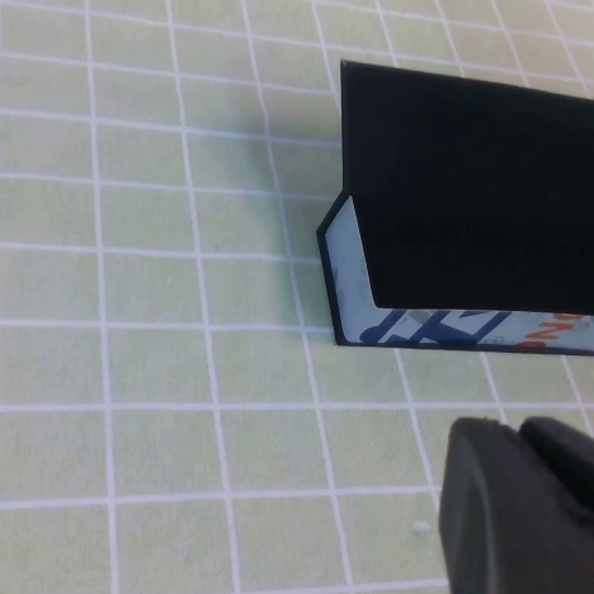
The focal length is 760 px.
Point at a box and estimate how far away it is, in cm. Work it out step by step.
Location: (474, 231)
Edges: (470, 348), (481, 82)
Size in the image = √((481 − 470)² + (348 − 82)²) = 266 px
Physical size ≈ 13.6 cm
Distance = focal length × physical size ÷ size in the image = 760 × 13.6 ÷ 266 = 38.9 cm
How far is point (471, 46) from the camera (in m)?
0.517
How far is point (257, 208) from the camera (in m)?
0.402
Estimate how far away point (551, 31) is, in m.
0.551
